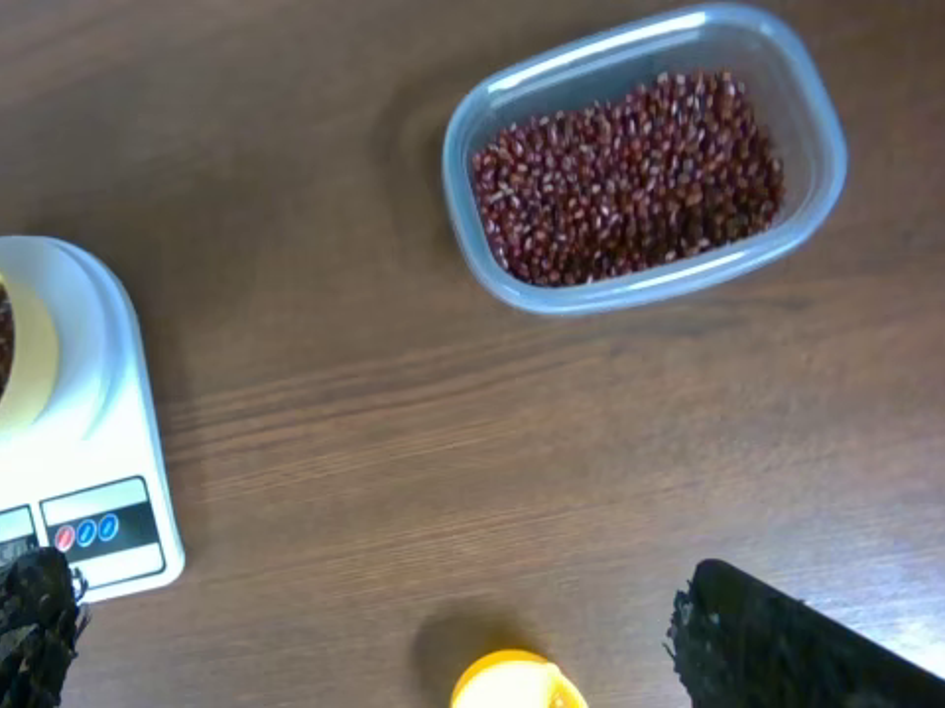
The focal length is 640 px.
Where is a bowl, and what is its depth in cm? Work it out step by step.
Location: (711, 38)
Edges: (453, 226), (829, 101)
Apparent span = √((829 - 453)² + (226 - 101)²) = 396 px
Actual span ≈ 16.3 cm
Distance = focal length × actual span / apparent span = 640 × 16.3 / 396 = 26.3 cm
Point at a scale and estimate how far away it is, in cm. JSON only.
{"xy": [60, 484], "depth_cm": 36.1}
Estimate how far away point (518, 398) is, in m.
0.343
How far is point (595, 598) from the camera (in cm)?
32.0
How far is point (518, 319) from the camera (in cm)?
35.0
